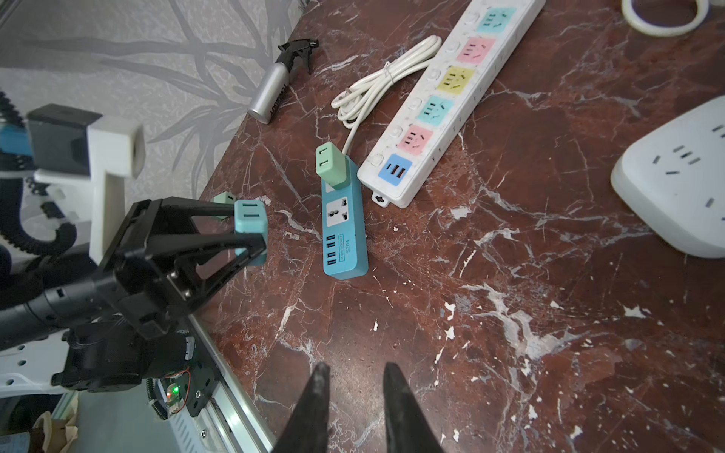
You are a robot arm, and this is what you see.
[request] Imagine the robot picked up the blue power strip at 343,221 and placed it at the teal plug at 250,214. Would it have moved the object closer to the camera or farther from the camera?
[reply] closer
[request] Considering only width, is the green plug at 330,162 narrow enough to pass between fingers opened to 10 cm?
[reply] yes
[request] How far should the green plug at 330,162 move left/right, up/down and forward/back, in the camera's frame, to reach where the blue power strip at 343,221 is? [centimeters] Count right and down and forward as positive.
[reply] (+1.5, +6.6, +2.1)
